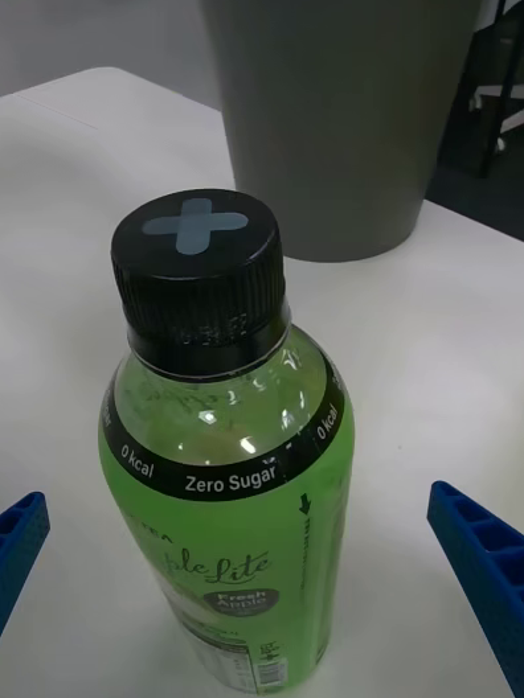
The segment joining the surface at (406, 276) and the surface at (515, 567) has a length of 0.31m.
The distance between the lens and the surface at (320, 171) is 0.36m.
A string stretched from the surface at (320, 171) to the surface at (98, 652) would measure 0.31m.
From the viewpoint of this photo, the surface at (406, 276) is 0.41m away.
The z-distance from the camera to the surface at (515, 567) is 0.11m.
In this photo, of the surface at (433, 271) and the surface at (336, 510), the one closer to the camera is the surface at (336, 510).
The surface at (368, 476) and the surface at (98, 652) differ in depth, and the closer of them is the surface at (98, 652).
